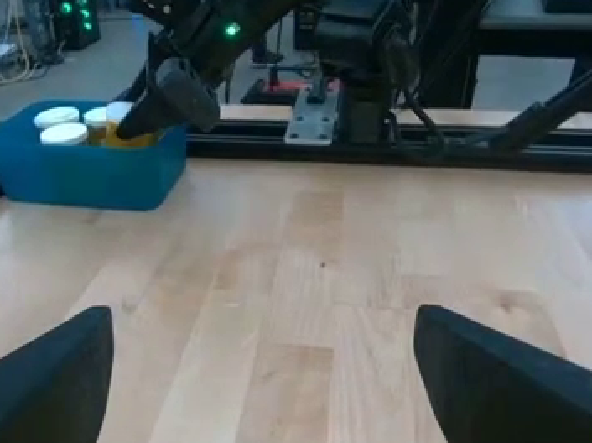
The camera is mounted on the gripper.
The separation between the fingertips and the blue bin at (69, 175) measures seventeen inches.
